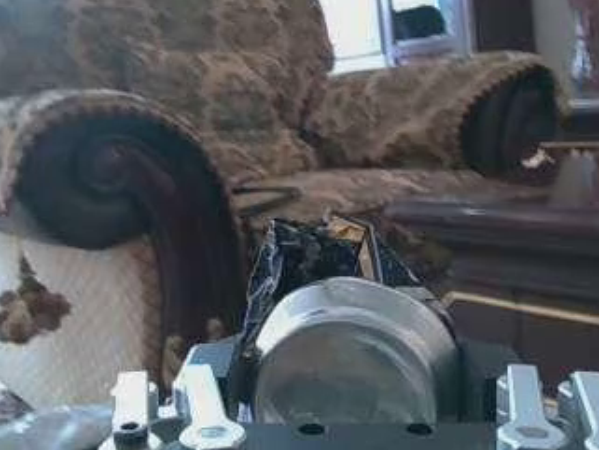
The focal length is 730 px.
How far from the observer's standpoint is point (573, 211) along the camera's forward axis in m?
0.599

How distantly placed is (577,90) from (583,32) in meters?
0.207

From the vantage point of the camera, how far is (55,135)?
3.017 feet

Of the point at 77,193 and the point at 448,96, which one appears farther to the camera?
the point at 448,96

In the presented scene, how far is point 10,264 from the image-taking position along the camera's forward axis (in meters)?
1.376

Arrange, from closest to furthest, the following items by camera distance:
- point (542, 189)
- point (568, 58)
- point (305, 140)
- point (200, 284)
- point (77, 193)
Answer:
point (542, 189), point (77, 193), point (200, 284), point (305, 140), point (568, 58)

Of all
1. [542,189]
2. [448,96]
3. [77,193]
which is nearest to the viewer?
[542,189]

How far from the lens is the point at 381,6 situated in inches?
118.85

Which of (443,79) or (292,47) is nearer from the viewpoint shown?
(443,79)

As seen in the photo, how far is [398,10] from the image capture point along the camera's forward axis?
3015 mm

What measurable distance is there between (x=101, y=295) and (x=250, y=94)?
0.681 meters

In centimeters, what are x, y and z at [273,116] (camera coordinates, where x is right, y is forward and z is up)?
(-6.0, 169.3, 25.3)

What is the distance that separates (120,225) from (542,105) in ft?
3.170

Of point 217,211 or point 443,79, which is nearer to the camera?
point 217,211

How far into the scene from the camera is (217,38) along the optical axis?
173.4 cm

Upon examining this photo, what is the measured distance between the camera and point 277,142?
5.394 feet

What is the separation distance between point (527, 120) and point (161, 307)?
2.902 ft

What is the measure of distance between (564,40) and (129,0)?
1.911 metres

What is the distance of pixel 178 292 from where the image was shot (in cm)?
105.3

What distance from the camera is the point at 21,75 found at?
56.87 inches

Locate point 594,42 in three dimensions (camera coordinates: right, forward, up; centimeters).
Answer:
(105.6, 255.7, 65.6)

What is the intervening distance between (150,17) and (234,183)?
18.42 inches

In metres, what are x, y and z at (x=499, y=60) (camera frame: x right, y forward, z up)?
(0.408, 1.468, 0.336)
